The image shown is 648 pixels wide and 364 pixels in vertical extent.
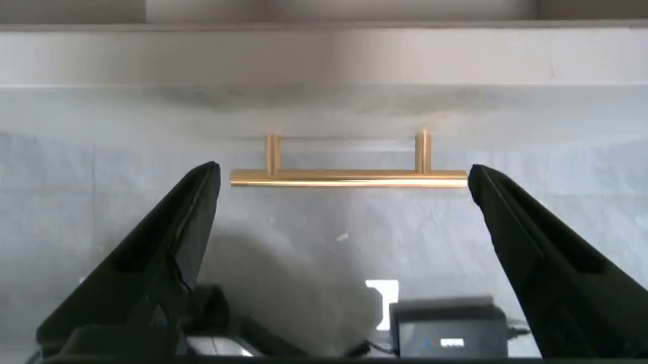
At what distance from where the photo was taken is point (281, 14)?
11.78 inches
